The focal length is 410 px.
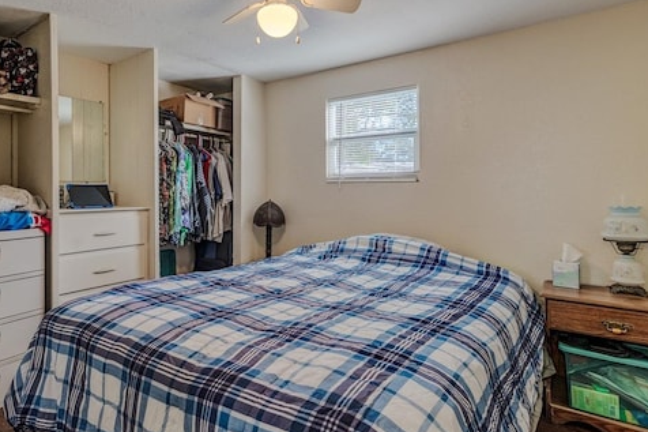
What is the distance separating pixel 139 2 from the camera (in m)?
2.18

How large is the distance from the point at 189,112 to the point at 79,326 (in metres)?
2.35

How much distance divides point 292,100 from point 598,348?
9.39ft

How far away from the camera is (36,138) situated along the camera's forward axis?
2489 millimetres

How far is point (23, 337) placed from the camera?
2335 millimetres

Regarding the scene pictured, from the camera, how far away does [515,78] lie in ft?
8.94

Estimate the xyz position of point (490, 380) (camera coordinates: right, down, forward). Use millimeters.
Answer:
(538, 533, 1405)

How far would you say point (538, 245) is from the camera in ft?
8.78

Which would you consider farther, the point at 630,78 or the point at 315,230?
the point at 315,230

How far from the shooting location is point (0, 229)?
7.19 ft

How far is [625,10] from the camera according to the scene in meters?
2.37

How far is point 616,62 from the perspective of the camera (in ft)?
7.92

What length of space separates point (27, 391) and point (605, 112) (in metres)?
3.22

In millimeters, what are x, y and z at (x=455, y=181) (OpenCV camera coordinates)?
(930, -249, 2988)

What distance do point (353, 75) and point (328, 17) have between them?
3.19 feet

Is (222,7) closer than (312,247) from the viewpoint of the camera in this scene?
Yes

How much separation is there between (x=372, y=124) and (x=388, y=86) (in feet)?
1.06

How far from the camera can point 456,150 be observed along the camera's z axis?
2.97m

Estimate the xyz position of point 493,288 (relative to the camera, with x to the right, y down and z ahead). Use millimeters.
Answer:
(904, 383, 2296)

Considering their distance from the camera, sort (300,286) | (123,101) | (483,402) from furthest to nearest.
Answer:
1. (123,101)
2. (300,286)
3. (483,402)

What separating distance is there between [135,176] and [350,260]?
180 cm

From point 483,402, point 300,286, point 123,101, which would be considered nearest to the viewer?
point 483,402
